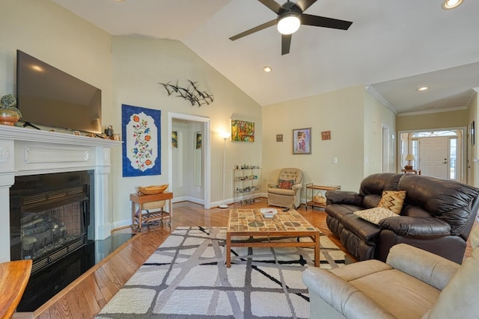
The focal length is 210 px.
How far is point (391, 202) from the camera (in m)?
2.457
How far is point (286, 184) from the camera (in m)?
4.852
